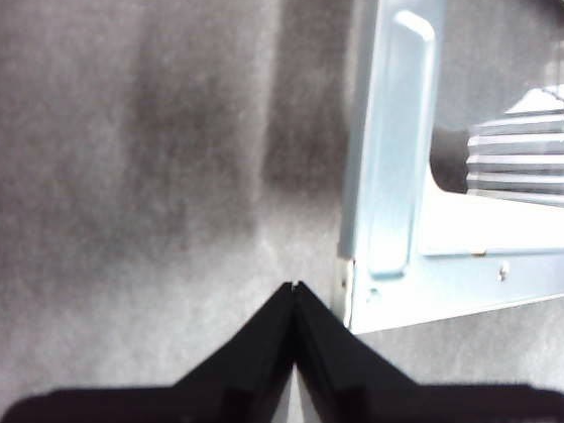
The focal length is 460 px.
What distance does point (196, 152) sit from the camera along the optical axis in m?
0.139

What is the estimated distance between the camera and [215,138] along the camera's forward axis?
142 mm

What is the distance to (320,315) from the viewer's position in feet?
0.351

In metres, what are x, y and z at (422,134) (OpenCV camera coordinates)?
(0.040, -0.022, 0.129)

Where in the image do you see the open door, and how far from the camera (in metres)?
(386, 164), 0.121 metres

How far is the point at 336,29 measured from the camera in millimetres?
167

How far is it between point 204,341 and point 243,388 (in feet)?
0.246

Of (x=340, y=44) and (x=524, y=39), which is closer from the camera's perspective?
(x=340, y=44)

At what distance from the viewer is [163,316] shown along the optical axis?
140mm

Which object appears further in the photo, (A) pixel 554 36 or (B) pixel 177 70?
(A) pixel 554 36

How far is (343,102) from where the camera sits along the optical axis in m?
0.174

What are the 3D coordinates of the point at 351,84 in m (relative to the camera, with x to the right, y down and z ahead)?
(0.027, -0.049, 0.176)

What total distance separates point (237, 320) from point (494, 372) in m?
0.205

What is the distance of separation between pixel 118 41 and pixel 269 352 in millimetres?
88

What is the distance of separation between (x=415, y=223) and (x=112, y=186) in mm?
85

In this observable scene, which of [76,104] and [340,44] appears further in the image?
[340,44]

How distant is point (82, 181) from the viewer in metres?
0.120

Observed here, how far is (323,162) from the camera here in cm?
17.2
